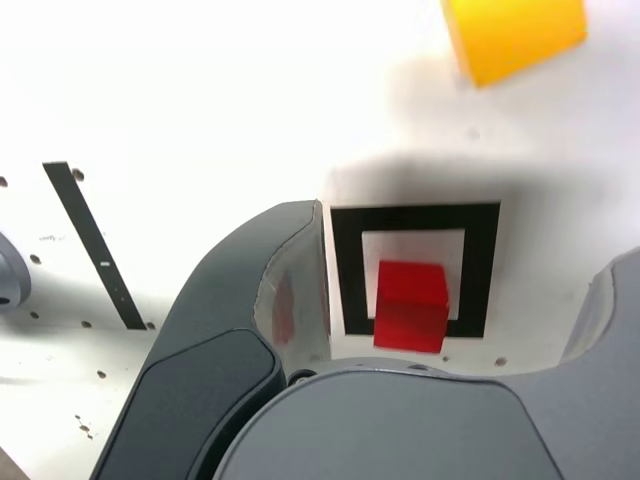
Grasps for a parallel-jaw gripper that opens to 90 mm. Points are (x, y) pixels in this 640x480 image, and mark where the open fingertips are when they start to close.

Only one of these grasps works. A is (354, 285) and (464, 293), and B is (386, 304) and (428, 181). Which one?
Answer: A

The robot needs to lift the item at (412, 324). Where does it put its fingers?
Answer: [[359, 291], [457, 301]]

